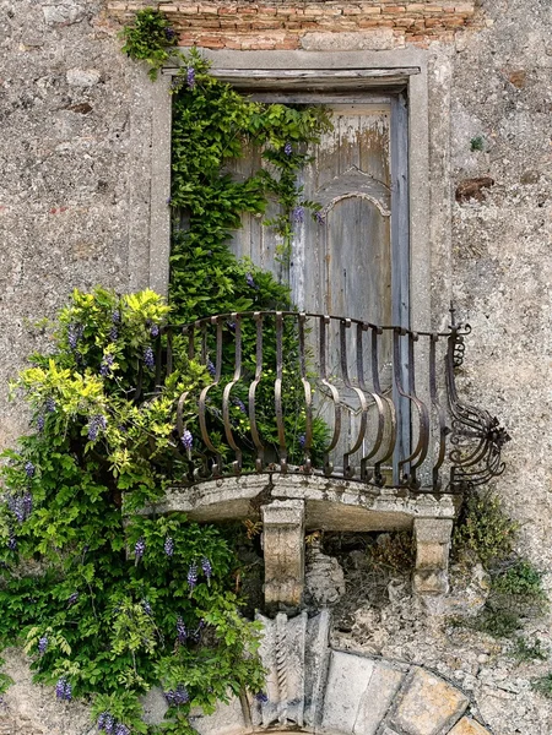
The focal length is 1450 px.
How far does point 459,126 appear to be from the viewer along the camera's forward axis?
25.4ft

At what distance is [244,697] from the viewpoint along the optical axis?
6.88 m

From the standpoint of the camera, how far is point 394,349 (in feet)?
23.5

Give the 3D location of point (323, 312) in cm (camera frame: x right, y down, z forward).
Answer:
(25, -29, 781)

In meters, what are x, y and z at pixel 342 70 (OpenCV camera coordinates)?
(0.36, -1.60, 7.83)

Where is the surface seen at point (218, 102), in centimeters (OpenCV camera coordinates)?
(-30, -142, 777)

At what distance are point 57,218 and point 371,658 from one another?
2.80 m

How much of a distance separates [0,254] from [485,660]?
3.23 m

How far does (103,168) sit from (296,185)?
1057 millimetres

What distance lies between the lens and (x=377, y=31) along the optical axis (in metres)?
7.88

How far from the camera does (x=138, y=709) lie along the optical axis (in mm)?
6781

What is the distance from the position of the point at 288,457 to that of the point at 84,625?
1300 mm

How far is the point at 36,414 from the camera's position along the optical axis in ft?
23.4

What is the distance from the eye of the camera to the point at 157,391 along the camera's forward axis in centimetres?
720

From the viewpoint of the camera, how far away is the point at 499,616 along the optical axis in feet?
23.1

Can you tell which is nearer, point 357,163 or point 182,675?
point 182,675

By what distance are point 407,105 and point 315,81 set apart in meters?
0.52

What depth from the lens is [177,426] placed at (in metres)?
6.84

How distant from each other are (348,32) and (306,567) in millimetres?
2903
